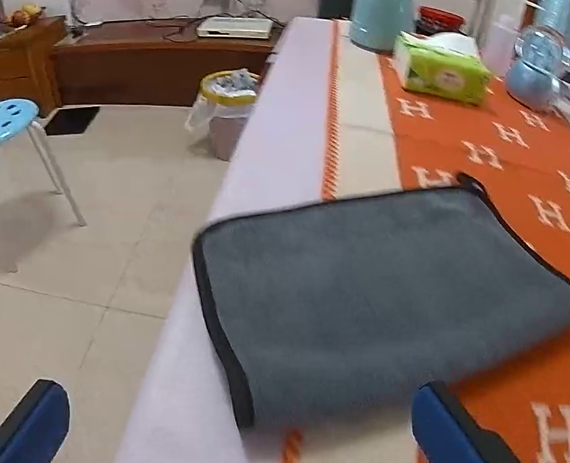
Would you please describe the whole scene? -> A grey cloth with dark edging lies across a table covered in pale, cream and orange fabric, with a tissue pack and some containers towards the far end. To the left is a tiled floor with a round-seated stool and a lined bin, and there is wooden furniture in the background. Two blue gripper tips show at the bottom of the view.
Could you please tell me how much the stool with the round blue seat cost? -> I'm afraid I can't tell the stool's price from the photo.
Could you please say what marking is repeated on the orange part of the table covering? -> Pale letter H shapes.
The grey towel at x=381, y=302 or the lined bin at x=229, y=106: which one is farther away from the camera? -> Farther: the lined bin
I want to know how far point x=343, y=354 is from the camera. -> Close to 24.7 centimetres.
